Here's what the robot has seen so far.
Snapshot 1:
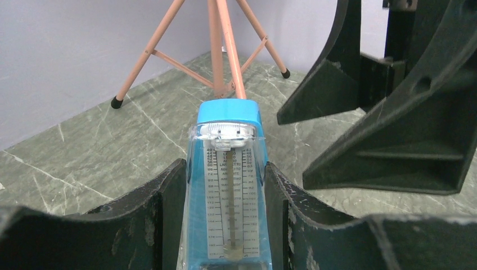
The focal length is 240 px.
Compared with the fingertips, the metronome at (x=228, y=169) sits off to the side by 0.1 centimeters to the right.
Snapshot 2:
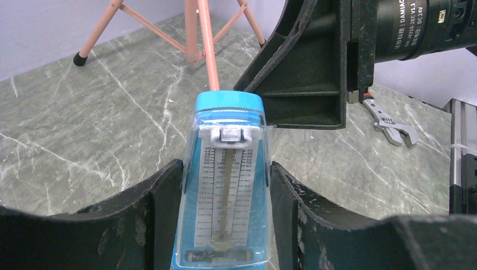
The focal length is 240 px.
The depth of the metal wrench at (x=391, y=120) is 44.0 centimeters.
